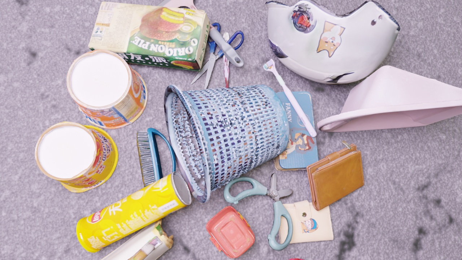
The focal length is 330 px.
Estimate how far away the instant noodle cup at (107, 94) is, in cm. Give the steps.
Edges: (67, 89), (147, 89)
Actual size across the line of sight ≈ 16.4 cm
Size in pixels = 147 - 67 = 80 px
Distance from the camera = focal length * actual size / size in pixels = 330 * 16.4 / 80 = 67.6 cm
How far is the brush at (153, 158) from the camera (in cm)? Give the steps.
Edges: (150, 127), (158, 179)
Actual size across the line of sight ≈ 11.0 cm
Size in pixels = sqrt((158 - 150)^2 + (179 - 127)^2) = 53 px
Distance from the camera = focal length * actual size / size in pixels = 330 * 11.0 / 53 = 68.5 cm
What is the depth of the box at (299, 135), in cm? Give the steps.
Edges: (295, 91), (295, 170)
Actual size across the line of sight ≈ 17.4 cm
Size in pixels = 170 - 91 = 79 px
Distance from the camera = focal length * actual size / size in pixels = 330 * 17.4 / 79 = 72.7 cm
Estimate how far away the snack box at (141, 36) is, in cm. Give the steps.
Edges: (93, 28), (206, 41)
Actual size across the line of sight ≈ 24.5 cm
Size in pixels = sqrt((206 - 93)^2 + (41 - 28)^2) = 114 px
Distance from the camera = focal length * actual size / size in pixels = 330 * 24.5 / 114 = 70.9 cm
